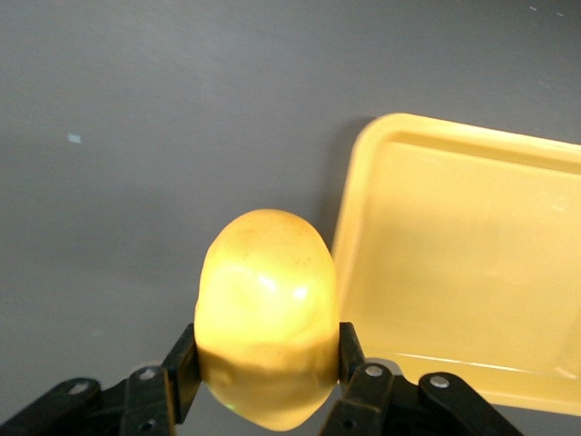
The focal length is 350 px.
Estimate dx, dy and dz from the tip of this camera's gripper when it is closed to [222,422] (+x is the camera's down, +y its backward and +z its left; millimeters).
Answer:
(168, -236, 70)

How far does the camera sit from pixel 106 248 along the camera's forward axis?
34.0 cm

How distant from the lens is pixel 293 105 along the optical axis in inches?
11.96

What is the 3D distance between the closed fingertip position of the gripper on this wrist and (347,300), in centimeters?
19.5

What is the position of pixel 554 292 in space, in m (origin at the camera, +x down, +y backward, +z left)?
(0.072, -0.354, -0.265)

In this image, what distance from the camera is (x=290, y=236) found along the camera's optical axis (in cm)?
14.0

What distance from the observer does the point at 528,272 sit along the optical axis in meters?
0.347

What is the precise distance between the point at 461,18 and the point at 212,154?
237mm

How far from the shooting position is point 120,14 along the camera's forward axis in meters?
0.283

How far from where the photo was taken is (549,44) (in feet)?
0.953

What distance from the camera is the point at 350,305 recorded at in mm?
352

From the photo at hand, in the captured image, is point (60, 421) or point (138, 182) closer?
point (60, 421)

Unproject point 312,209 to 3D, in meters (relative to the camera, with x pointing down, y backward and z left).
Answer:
(-0.012, -0.329, -0.018)

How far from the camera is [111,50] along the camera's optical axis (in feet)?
0.953

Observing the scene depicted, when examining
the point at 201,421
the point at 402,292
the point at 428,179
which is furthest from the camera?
the point at 201,421

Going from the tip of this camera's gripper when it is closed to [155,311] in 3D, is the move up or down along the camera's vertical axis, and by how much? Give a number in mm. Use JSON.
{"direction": "down", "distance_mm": 29}

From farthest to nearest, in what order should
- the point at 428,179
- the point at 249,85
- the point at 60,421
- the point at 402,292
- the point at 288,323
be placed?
1. the point at 402,292
2. the point at 428,179
3. the point at 249,85
4. the point at 288,323
5. the point at 60,421

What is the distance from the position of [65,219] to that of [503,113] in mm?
412

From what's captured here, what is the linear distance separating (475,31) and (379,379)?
0.980 ft

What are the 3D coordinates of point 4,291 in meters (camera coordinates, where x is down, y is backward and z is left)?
(0.070, -0.353, 0.292)

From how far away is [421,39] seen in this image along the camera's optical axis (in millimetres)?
289

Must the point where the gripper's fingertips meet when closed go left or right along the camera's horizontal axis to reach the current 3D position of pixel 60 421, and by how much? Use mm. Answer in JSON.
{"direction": "left", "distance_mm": 51}

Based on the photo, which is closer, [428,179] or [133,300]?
[428,179]

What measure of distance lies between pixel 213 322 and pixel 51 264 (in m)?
0.294

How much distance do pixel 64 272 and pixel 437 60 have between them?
1.311 ft

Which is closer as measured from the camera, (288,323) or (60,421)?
(60,421)

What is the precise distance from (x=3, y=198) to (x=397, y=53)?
378 millimetres
